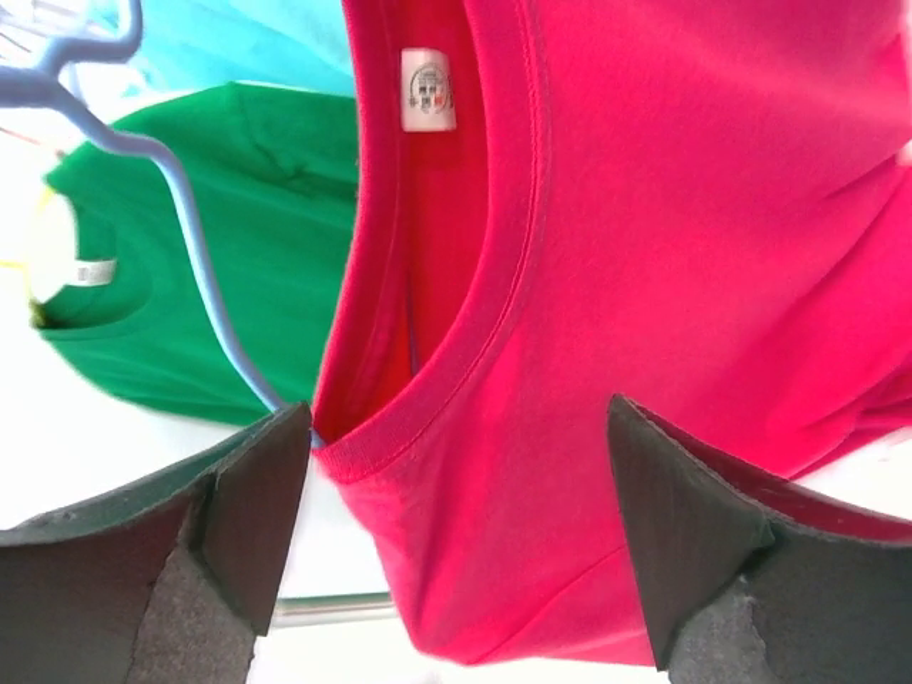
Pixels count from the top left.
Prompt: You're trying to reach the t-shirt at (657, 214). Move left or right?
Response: Right

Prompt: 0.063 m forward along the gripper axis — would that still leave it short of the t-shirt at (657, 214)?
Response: Yes

